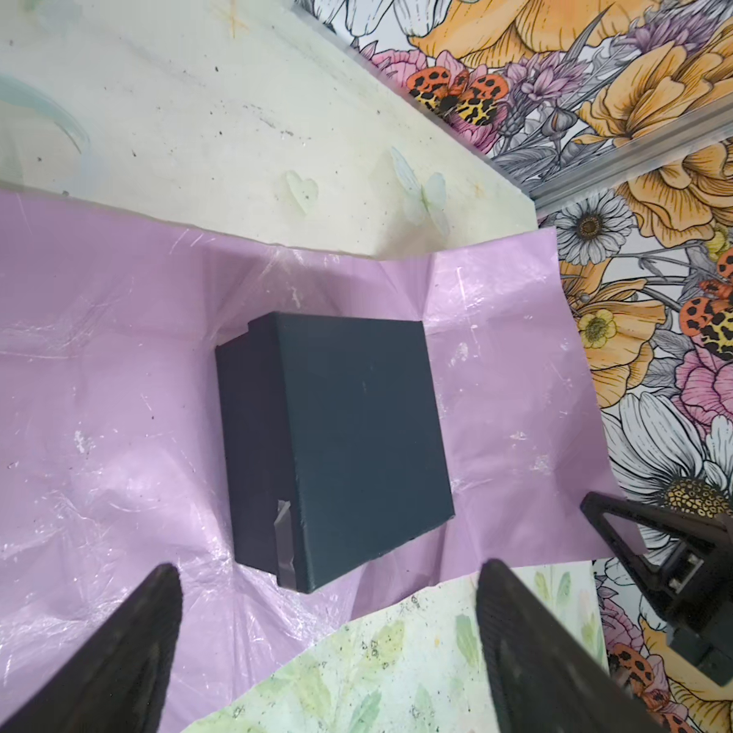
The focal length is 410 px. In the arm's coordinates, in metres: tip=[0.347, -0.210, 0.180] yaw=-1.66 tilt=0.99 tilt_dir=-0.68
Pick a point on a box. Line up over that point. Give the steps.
Box: at (345, 439)
Where the gripper would land: (119, 534)
Error right in the image: about 0.088 m
Error up in the image: about 0.045 m
Image right, in the arm's axes = (cos(yaw), sin(yaw)) = (cos(-1.66), sin(-1.66)) = (-0.089, -0.996)
Image up, in the arm's axes = (-sin(yaw), cos(yaw)) = (0.996, -0.089)
Move = error right * image right + error up * image up = 0.088 * (-0.089, -0.996) + 0.045 * (0.996, -0.089) = (0.037, -0.092) m
Target = tip + move = (0.347, -0.210) + (0.037, -0.092) = (0.384, -0.302) m
Length of the move = sqrt(0.037^2 + (-0.092)^2) = 0.099 m
Lined up to begin with (within 0.02 m)? 0.099 >= 0.02, so no
